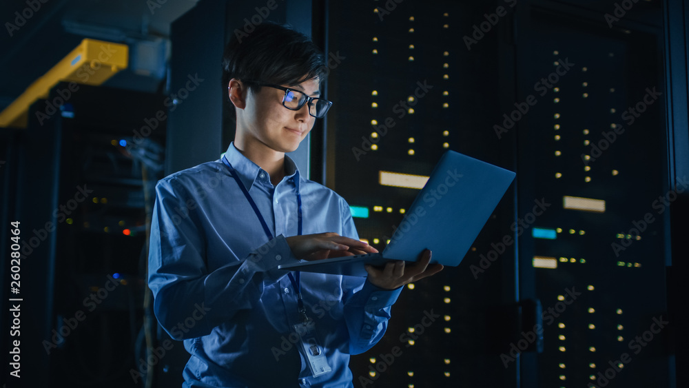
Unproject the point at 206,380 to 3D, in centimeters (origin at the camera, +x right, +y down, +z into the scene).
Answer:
(-31, 42, 119)

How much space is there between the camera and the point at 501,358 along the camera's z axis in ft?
6.66

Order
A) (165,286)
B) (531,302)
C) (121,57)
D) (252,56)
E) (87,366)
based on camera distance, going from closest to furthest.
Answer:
(165,286)
(252,56)
(531,302)
(87,366)
(121,57)

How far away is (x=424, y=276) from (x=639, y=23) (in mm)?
2073

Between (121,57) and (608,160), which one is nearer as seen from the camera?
(608,160)

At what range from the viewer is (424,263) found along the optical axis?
3.69 ft

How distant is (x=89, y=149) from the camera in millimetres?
3078

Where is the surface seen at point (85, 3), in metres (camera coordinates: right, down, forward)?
(-1.94, -1.42, 4.02)

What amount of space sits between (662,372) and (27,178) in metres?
3.38

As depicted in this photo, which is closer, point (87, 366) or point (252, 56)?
point (252, 56)

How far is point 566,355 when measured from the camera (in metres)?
2.25

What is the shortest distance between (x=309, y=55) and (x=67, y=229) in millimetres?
2209

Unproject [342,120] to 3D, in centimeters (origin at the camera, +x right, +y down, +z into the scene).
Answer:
(-1, -25, 179)

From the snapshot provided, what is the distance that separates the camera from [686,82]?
1.86 metres

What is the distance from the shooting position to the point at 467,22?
216 centimetres

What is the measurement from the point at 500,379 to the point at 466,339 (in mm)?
213

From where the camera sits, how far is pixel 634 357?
2.38 m

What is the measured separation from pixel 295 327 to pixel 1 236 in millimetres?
2868

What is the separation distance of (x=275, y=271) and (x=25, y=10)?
13.5 ft

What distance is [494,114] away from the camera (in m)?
2.17

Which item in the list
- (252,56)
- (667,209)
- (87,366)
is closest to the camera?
(252,56)

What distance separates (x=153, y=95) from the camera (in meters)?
3.29

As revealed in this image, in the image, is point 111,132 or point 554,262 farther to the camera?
point 111,132
